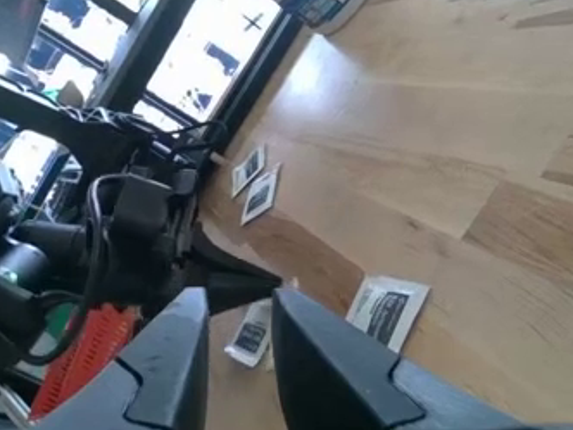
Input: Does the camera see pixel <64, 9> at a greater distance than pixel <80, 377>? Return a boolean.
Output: true
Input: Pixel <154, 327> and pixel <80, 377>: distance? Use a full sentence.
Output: The actual distance between pixel <154, 327> and pixel <80, 377> is close to 0.576 m.
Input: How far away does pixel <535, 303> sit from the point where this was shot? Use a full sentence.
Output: In this image, the depth of pixel <535, 303> is roughly 0.260 m.
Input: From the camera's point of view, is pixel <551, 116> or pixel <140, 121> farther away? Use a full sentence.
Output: Given pixel <140, 121> and pixel <551, 116>, the farther one from the lens is pixel <140, 121>.
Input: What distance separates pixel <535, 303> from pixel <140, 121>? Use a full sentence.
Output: distance from pixel <535, 303> to pixel <140, 121> is roughly 0.555 m
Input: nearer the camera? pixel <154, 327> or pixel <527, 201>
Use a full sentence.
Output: Measured from the camera, the closer of pixel <154, 327> and pixel <527, 201> is pixel <154, 327>.
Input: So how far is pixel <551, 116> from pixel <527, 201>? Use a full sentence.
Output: Measured point to point, pixel <551, 116> and pixel <527, 201> are 0.049 m apart.
